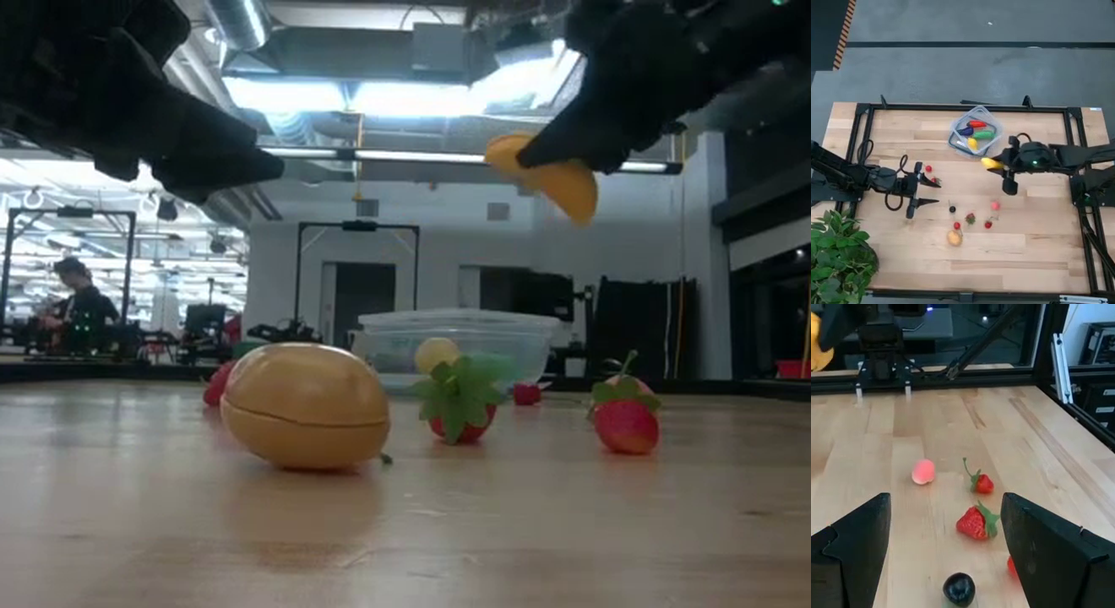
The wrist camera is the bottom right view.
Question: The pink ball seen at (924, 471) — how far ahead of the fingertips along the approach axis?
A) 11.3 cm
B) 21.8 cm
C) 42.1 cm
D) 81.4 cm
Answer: B

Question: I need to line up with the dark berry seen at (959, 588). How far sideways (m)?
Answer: right by 0.018 m

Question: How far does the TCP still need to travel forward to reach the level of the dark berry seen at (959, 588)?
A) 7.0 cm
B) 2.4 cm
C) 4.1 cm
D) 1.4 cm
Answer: A

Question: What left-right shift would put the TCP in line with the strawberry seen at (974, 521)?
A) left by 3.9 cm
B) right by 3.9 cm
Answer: B

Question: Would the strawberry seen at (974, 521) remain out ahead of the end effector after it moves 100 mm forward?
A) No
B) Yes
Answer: B

